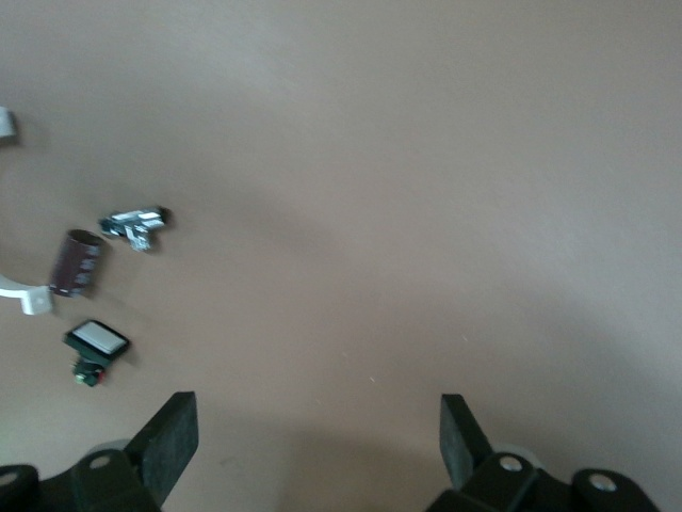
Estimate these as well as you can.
camera-to-spot at (503, 65) distance - 13.2 inches
the spot at (23, 22) range from camera - 14.8 inches
d(the spot at (623, 62), the spot at (419, 187)) - 7.3 inches
camera depth of the spot at (623, 62) - 12.7 inches
